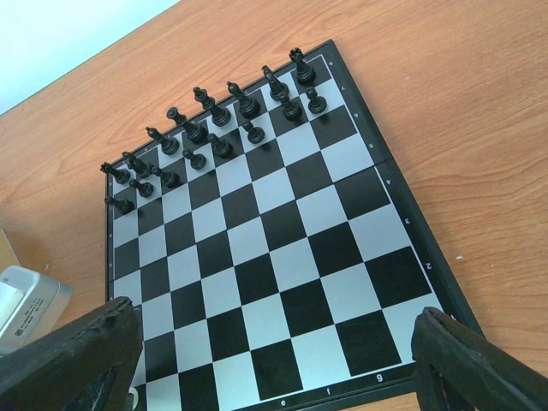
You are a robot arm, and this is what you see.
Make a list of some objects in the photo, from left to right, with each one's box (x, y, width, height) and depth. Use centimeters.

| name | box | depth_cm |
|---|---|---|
| black chess piece | [100, 162, 31, 22] | 35.2 |
| black chess piece | [104, 196, 30, 19] | 33.6 |
| black and white chessboard | [107, 41, 370, 370] | 24.0 |
| black chess piece | [122, 152, 30, 26] | 33.8 |
| black chess piece | [128, 179, 26, 19] | 32.8 |
| black chess piece | [146, 127, 34, 28] | 33.4 |
| black chess piece | [152, 166, 28, 22] | 32.1 |
| black chess piece | [166, 107, 20, 19] | 30.3 |
| black chess piece | [177, 112, 30, 32] | 32.6 |
| black chess piece | [182, 149, 24, 21] | 31.1 |
| black chess piece | [193, 87, 38, 40] | 31.9 |
| black chess piece | [207, 134, 26, 24] | 30.4 |
| black chess piece | [227, 81, 33, 37] | 30.9 |
| black chess piece | [242, 121, 23, 23] | 29.2 |
| black chess piece | [262, 65, 27, 36] | 29.7 |
| black chess piece | [280, 96, 22, 25] | 28.7 |
| black chess piece | [289, 48, 27, 37] | 29.5 |
| black chess piece | [306, 86, 21, 29] | 27.7 |

